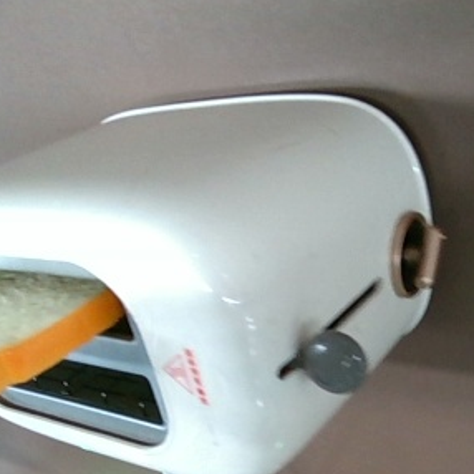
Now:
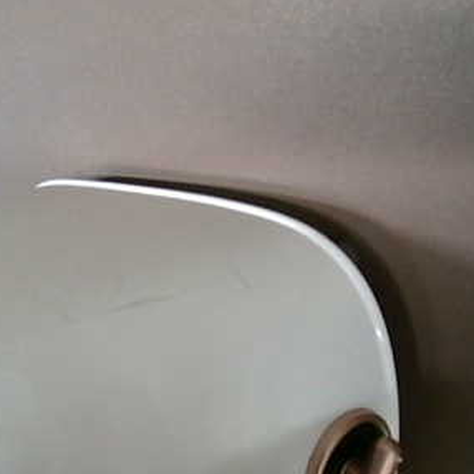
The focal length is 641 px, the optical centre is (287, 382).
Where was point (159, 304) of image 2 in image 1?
[292, 149]
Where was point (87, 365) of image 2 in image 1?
[272, 181]
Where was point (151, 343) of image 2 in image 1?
[299, 169]
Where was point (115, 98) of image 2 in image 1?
[166, 40]
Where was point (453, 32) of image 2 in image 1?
out of view
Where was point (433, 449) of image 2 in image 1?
[452, 247]
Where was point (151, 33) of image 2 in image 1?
out of view
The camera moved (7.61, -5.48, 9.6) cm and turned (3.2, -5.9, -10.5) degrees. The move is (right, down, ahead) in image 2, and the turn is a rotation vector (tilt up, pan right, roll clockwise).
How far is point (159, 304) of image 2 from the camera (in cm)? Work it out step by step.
Same point in image 1: (292, 149)
Lens distortion: small
Without the rotation = (292, 149) rotated by (-3.2, 5.9, 10.5) degrees = (396, 197)
Shift in x = 396 − 159 = 237 px
Pixels from centre = 396 − 287 = 109 px
Depth = (focal length × move right − pixels from centre × move ahead) ÷ shift = (641 × 7.61 − 109 × 9.6) ÷ 237 = (4878.01 − 1046.4) ÷ 237 = 3831.61 ÷ 237 = 16.2 cm
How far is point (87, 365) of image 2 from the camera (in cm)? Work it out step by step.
Same point in image 1: (272, 181)
Lens distortion: small
Without the rotation = (272, 181) rotated by (-3.2, 5.9, 10.5) degrees = (371, 225)
Shift in x = 371 − 87 = 284 px
Pixels from centre = 371 − 287 = 84 px
Depth = (focal length × move right − pixels from centre × move ahead) ÷ shift = (641 × 7.61 − 84 × 9.6) ÷ 284 = (4878.01 − 806.4) ÷ 284 = 4071.61 ÷ 284 = 14.3 cm
